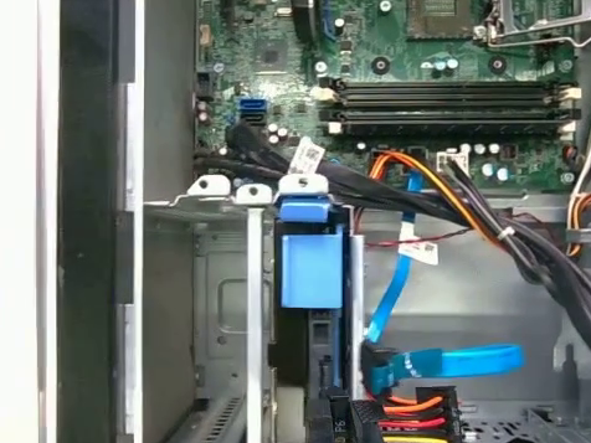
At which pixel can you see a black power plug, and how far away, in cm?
(342, 415), 15.6 cm

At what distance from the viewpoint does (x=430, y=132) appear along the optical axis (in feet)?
0.993

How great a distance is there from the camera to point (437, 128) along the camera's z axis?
0.982ft

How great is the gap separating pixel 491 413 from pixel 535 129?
185mm

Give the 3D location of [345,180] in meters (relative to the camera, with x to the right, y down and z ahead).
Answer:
(0.026, -0.021, 0.253)

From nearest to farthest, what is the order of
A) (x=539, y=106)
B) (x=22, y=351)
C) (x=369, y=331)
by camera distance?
1. (x=369, y=331)
2. (x=539, y=106)
3. (x=22, y=351)

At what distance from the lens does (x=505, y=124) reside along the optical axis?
293 mm

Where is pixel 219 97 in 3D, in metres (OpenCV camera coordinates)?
(-0.049, -0.081, 0.324)

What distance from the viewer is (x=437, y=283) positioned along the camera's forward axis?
0.328m

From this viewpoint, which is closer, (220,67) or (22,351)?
(220,67)

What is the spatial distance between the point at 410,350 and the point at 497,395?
66 mm

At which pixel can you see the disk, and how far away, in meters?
[311,267], 0.176 meters

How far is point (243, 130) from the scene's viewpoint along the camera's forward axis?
272mm

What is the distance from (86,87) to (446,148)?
0.707 ft

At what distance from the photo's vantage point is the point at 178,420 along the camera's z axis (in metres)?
0.272

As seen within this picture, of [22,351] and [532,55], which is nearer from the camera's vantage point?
[532,55]

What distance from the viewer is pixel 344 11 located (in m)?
0.324

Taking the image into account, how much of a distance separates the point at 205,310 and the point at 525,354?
21.7 cm

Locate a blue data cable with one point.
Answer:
(443, 359)

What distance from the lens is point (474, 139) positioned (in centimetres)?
30.7
